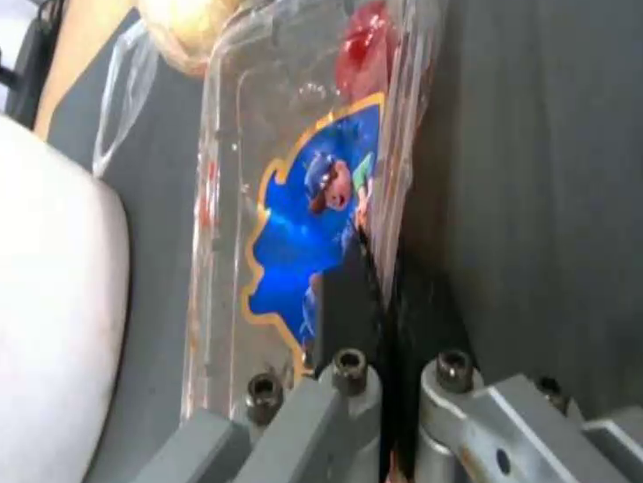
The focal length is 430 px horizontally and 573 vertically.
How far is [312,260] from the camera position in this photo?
155 mm

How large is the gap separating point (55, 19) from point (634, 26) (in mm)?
793

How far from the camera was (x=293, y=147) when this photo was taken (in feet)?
0.575

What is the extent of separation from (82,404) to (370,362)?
0.233m

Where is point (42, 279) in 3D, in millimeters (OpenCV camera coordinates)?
(-156, 16, 245)

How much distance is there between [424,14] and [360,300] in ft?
0.253

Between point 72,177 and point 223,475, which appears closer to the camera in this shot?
point 223,475

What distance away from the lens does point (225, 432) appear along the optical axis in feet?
0.256

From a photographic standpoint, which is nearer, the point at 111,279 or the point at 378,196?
the point at 378,196

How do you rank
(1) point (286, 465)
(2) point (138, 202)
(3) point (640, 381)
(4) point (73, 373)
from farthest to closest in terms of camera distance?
(2) point (138, 202), (4) point (73, 373), (3) point (640, 381), (1) point (286, 465)

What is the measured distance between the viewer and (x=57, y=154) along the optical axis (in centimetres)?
29.7

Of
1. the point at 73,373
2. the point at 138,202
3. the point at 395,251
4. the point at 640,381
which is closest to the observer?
the point at 640,381

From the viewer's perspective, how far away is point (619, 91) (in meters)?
0.107

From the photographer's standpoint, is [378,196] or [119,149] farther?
[119,149]

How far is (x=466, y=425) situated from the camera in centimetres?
8.2

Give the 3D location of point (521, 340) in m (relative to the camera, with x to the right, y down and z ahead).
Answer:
(0.054, 0.020, 0.112)

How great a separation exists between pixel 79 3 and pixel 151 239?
19.20 inches

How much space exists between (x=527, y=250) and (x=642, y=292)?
0.028 m

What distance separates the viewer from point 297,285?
6.21 inches

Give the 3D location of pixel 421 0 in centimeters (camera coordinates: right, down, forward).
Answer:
(3.3, -5.9, 14.1)

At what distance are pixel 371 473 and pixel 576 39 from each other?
10.4 centimetres

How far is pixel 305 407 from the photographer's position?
7.9 centimetres

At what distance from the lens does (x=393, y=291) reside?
4.70 inches
